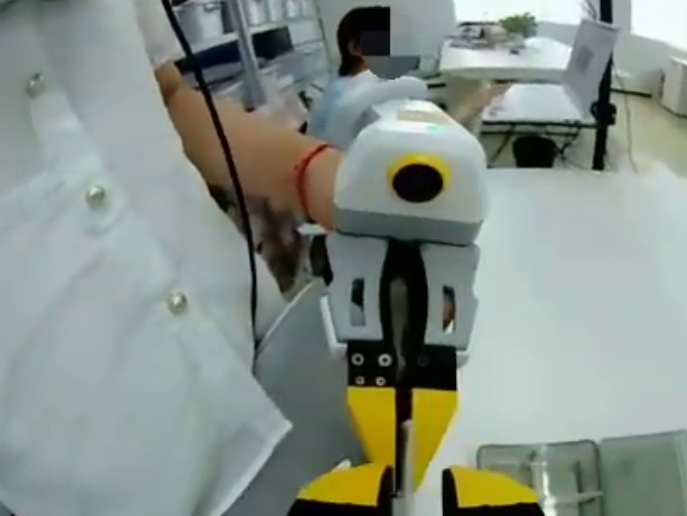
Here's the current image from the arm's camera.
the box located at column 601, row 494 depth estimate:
19.2 centimetres
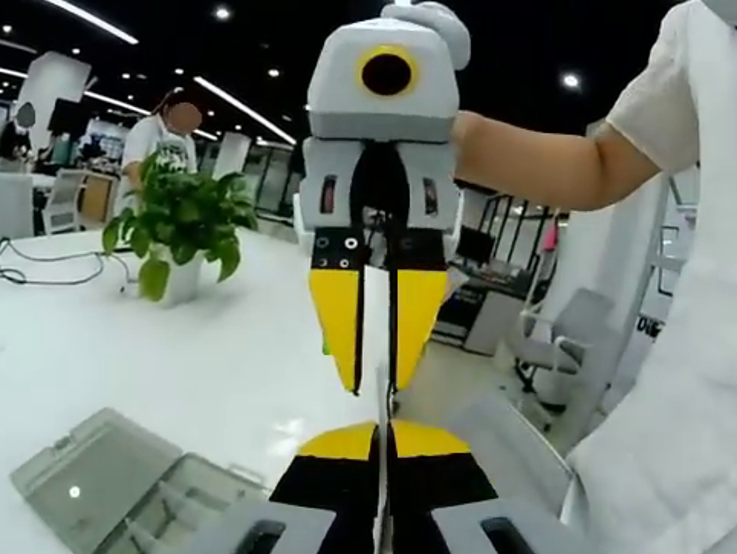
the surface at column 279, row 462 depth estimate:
31.1 centimetres
